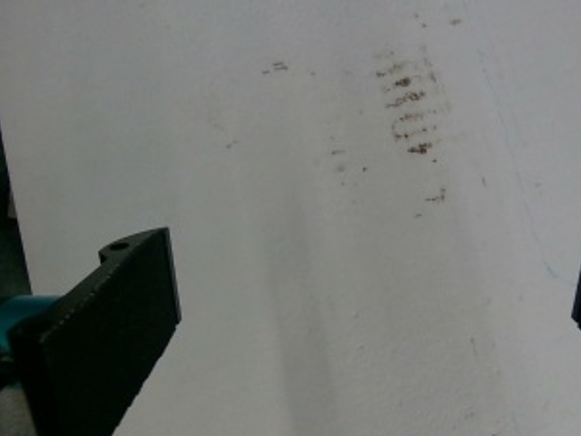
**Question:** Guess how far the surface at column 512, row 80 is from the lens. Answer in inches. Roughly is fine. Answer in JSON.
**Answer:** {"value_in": 11}

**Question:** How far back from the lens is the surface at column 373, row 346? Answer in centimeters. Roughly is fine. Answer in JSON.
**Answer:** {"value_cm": 25}

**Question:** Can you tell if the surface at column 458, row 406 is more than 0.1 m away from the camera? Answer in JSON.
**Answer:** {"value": true}

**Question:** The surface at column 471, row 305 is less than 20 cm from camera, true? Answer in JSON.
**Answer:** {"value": false}

